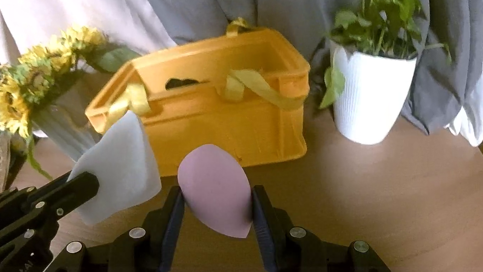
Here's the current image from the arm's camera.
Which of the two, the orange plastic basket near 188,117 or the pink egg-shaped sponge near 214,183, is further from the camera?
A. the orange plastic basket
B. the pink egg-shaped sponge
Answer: A
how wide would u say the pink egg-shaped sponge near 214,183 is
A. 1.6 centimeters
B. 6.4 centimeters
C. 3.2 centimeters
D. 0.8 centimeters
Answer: C
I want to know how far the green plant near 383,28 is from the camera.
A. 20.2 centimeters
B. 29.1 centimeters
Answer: A
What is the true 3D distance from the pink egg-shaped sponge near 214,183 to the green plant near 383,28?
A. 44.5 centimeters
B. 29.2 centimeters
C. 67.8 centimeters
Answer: B
